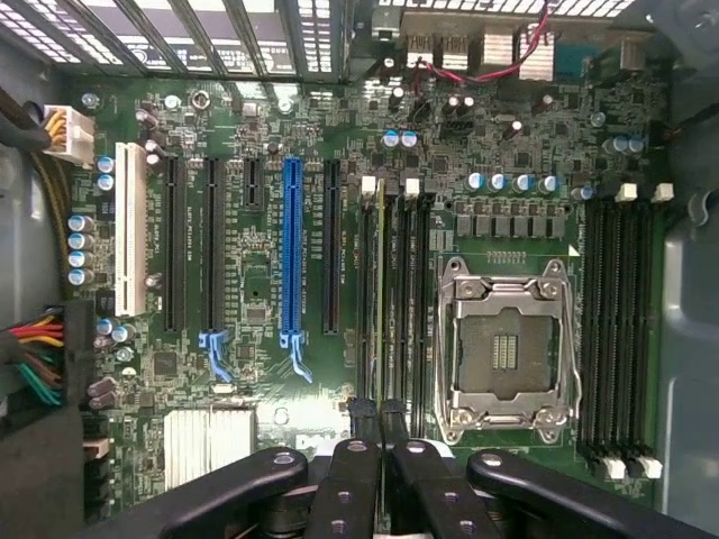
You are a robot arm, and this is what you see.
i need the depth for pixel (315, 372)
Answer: I'd estimate 23.8 centimeters.
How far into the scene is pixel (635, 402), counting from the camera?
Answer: Roughly 24.4 centimeters from the viewpoint.
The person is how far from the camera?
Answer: I can't see the person here.
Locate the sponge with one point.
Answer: This image doesn't seem to have a sponge in it.
